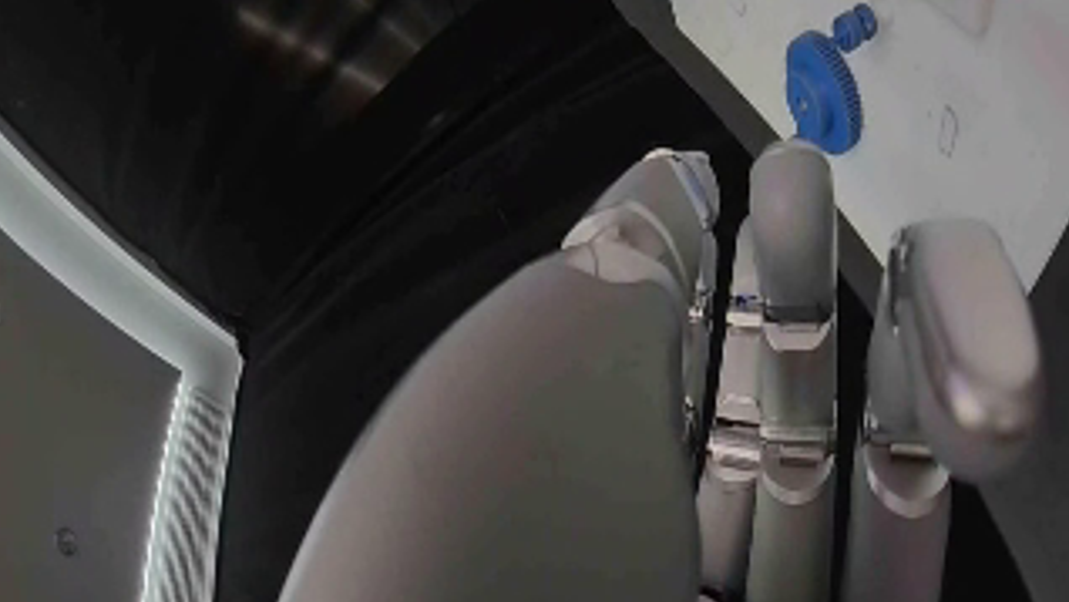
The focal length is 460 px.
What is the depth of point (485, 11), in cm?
103.6
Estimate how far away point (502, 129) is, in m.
1.134
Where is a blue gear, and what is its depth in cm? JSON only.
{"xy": [821, 92], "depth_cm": 20.5}
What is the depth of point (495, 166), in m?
1.098
